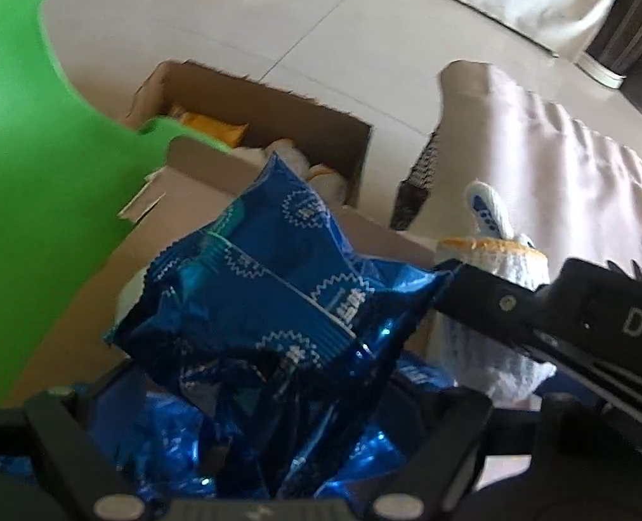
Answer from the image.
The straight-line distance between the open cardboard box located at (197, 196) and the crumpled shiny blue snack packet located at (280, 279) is 0.205 metres.
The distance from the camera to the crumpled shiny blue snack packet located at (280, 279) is 0.119 metres.
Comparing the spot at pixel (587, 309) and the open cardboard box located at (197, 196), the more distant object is the open cardboard box located at (197, 196).
